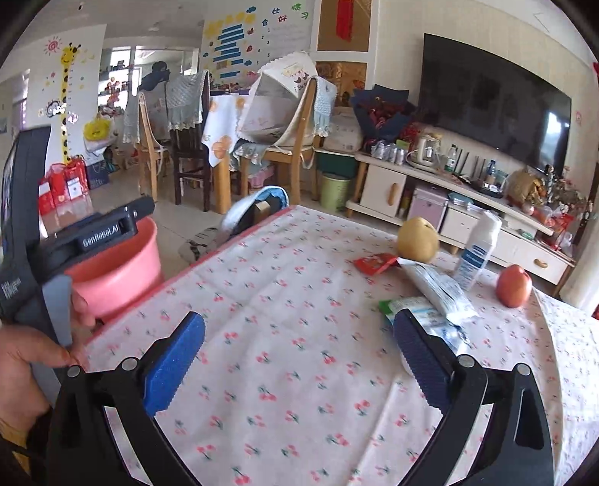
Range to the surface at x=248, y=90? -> 46in
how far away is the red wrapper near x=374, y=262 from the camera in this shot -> 14in
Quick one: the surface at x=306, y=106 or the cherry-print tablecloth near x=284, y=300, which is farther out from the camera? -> The surface at x=306, y=106
